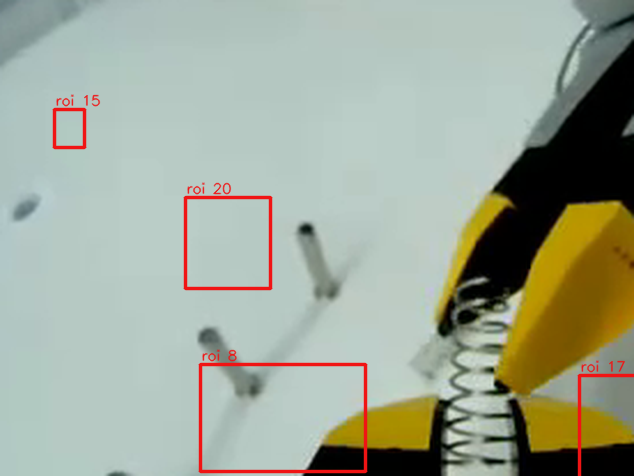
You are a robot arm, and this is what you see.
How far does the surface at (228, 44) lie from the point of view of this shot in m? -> Looks like 0.599 metres.
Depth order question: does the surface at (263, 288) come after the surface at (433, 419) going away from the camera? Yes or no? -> yes
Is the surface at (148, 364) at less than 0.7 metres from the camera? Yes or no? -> yes
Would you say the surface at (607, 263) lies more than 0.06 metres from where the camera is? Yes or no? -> yes
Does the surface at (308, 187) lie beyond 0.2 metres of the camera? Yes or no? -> yes
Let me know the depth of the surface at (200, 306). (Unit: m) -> Close to 0.323 metres.
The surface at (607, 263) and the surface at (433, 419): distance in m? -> About 0.053 metres apart.
